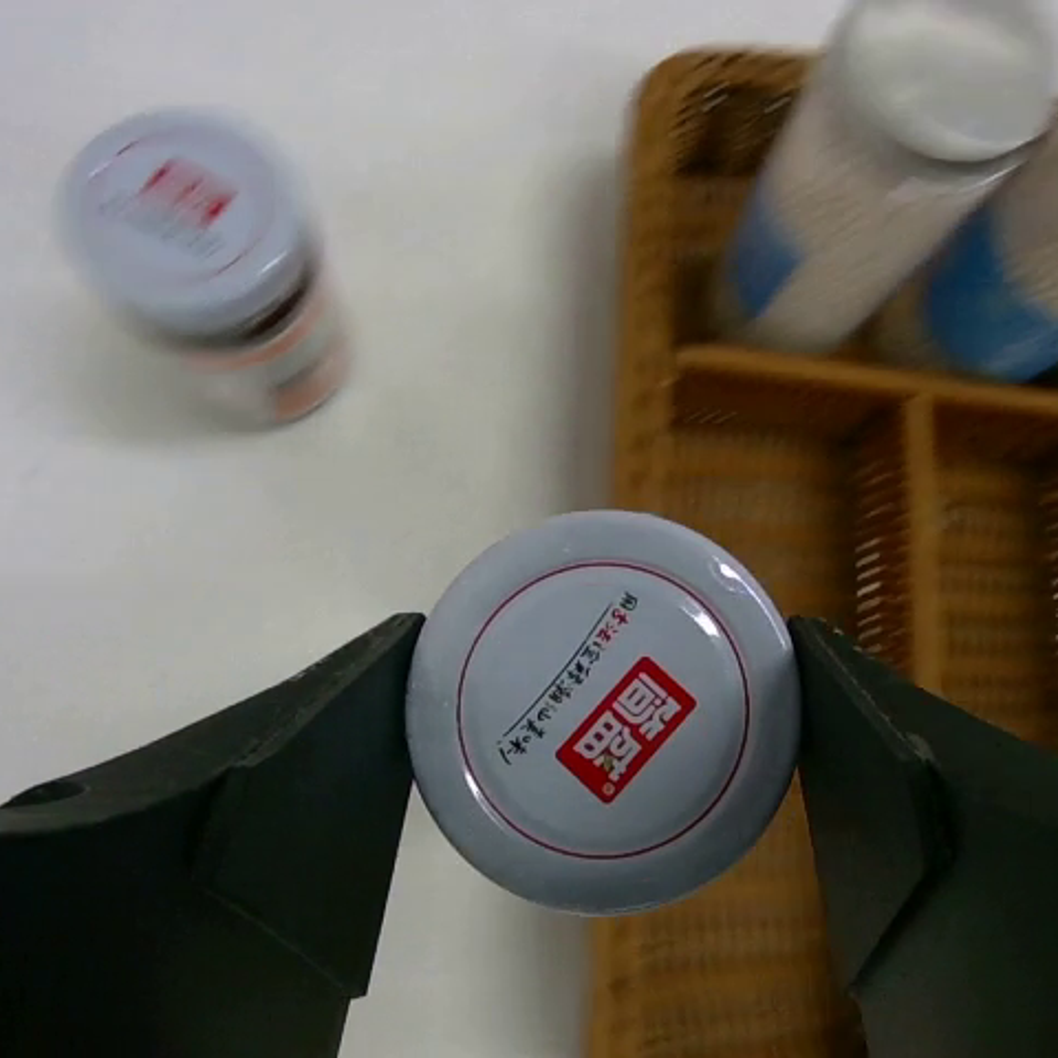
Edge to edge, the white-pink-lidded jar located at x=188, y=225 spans 5.7 centimetres.
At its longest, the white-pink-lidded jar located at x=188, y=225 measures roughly 10.6 centimetres.
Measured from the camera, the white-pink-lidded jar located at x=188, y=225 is 23.1 centimetres away.
